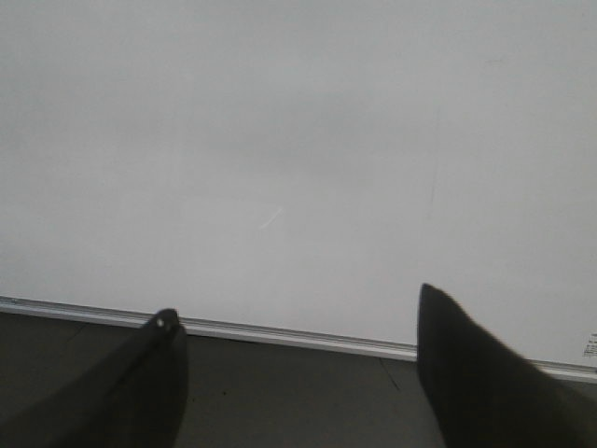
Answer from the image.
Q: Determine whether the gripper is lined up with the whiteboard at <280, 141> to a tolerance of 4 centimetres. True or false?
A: True.
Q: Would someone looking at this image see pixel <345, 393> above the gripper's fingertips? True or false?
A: False.
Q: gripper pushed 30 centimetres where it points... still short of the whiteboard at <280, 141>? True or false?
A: False.
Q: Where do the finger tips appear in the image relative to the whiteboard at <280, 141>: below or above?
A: Below.
